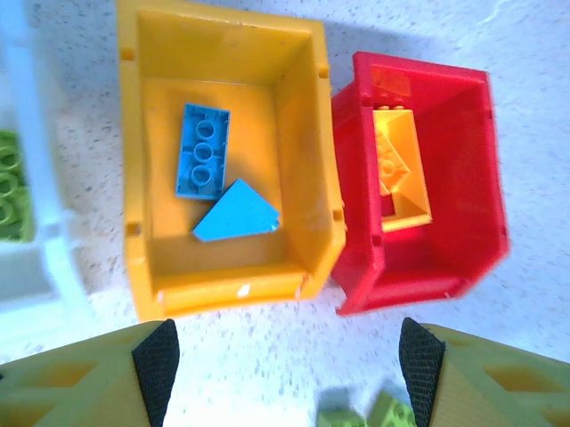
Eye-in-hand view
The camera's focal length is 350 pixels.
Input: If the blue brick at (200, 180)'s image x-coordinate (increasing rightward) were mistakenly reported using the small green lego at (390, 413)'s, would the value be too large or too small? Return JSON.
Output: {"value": "too large"}
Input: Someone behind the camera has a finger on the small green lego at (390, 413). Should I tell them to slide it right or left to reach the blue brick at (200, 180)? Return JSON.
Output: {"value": "left"}
